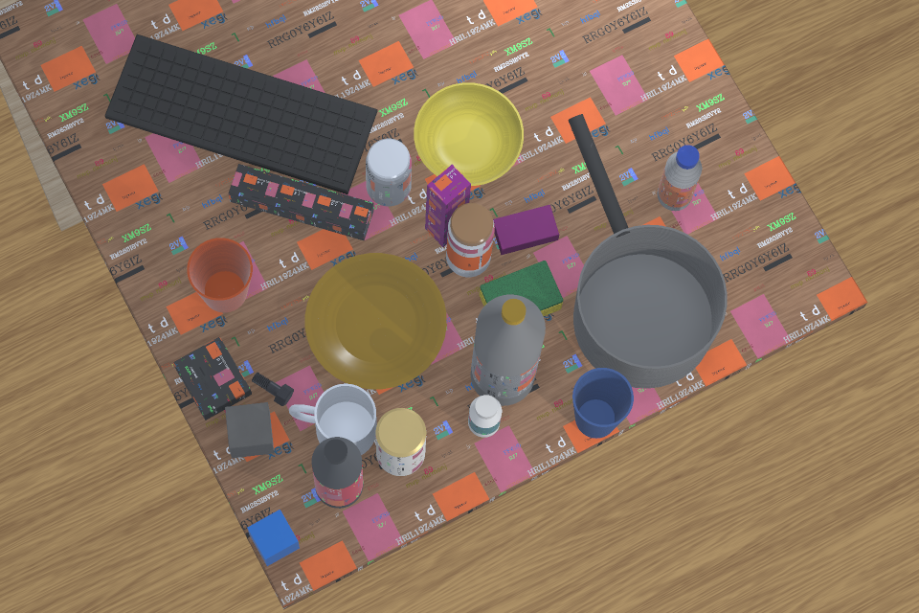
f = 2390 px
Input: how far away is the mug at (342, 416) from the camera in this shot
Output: 324 centimeters.
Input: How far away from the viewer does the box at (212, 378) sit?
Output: Looks like 322 centimeters.
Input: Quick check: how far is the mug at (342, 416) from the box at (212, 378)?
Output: It's about 18 centimeters.
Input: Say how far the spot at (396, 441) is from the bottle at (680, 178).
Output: That's roughly 53 centimeters.
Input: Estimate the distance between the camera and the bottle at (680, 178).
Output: 322 centimeters from the camera.
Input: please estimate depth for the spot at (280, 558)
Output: It's 318 centimeters away.
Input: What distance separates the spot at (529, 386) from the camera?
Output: Maybe 322 centimeters.
